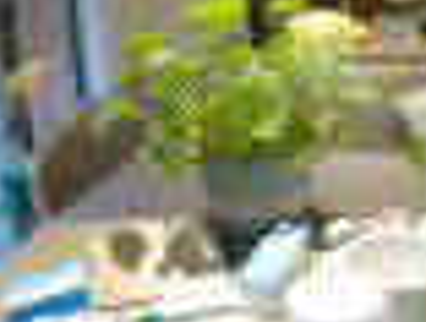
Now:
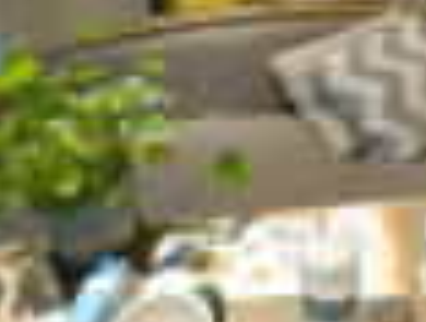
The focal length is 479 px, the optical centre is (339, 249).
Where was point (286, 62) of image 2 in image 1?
[412, 101]
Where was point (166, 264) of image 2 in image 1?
[341, 243]
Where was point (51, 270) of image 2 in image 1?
[210, 233]
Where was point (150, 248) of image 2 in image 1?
[321, 227]
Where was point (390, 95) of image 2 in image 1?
out of view
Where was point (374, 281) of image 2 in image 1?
out of view
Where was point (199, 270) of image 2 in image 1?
hidden
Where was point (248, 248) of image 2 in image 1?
out of view
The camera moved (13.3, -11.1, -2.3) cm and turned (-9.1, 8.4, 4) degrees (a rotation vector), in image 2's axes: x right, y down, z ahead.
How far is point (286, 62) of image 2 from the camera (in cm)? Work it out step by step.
In image 1: (412, 101)
Lens distortion: too large to triangulate
Depth ≈ 133.2 cm
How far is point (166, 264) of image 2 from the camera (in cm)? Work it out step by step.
In image 1: (341, 243)
Lens distortion: too large to triangulate
Depth ≈ 56.8 cm
